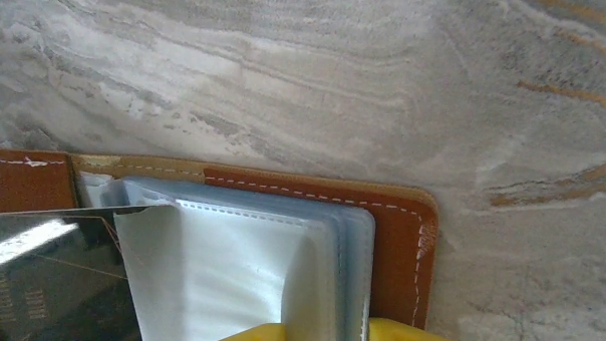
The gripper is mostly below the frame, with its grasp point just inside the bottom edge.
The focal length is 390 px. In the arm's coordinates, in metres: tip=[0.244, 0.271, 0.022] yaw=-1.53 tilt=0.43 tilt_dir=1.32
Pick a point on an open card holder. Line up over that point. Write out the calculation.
Open card holder: pixel (396, 241)
Where the gripper would land: (326, 339)
Error right in the picture ≈ 0.014 m
Error up in the picture ≈ 0.025 m
Picture right, in the arm's axes = (cos(yaw), sin(yaw)) = (cos(-1.53), sin(-1.53)) = (0.041, -0.999)
Picture up, in the arm's axes = (-sin(yaw), cos(yaw)) = (0.999, 0.041)
Move = error right × picture right + error up × picture up = 0.014 × (0.041, -0.999) + 0.025 × (0.999, 0.041) = (0.026, -0.013) m
Goal = tip + move = (0.244, 0.271) + (0.026, -0.013) = (0.270, 0.258) m
Length of the move = √(0.026² + (-0.013)²) = 0.029 m
Lined up to begin with (within 0.02 m)? 0.029 ≥ 0.02, so no
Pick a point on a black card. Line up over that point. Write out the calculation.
Black card: pixel (60, 301)
Where the gripper would land: (326, 339)
Error right in the picture ≈ -0.062 m
Error up in the picture ≈ 0.009 m
Picture right, in the arm's axes = (cos(yaw), sin(yaw)) = (cos(-1.53), sin(-1.53)) = (0.041, -0.999)
Picture up, in the arm's axes = (-sin(yaw), cos(yaw)) = (0.999, 0.041)
Move = error right × picture right + error up × picture up = -0.062 × (0.041, -0.999) + 0.009 × (0.999, 0.041) = (0.006, 0.062) m
Goal = tip + move = (0.244, 0.271) + (0.006, 0.062) = (0.250, 0.333) m
Length of the move = √(0.006² + 0.062²) = 0.062 m
Lined up to begin with (within 0.02 m)? 0.062 ≥ 0.02, so no
